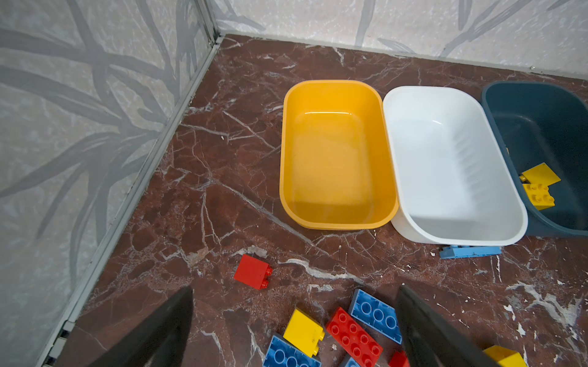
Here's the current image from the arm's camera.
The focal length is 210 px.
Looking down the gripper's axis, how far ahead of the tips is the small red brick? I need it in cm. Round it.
14

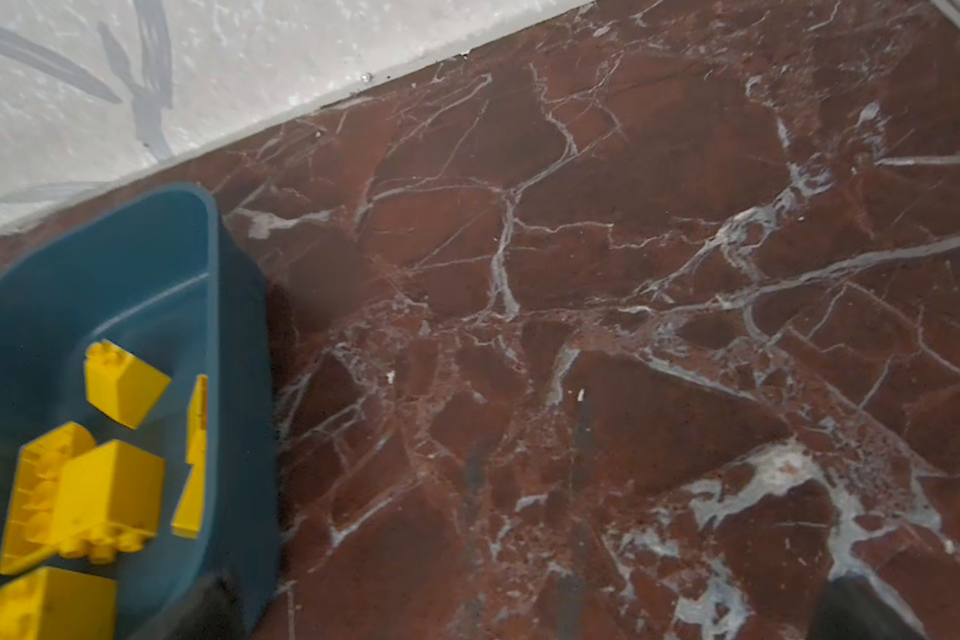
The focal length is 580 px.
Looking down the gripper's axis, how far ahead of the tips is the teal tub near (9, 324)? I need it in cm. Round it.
23

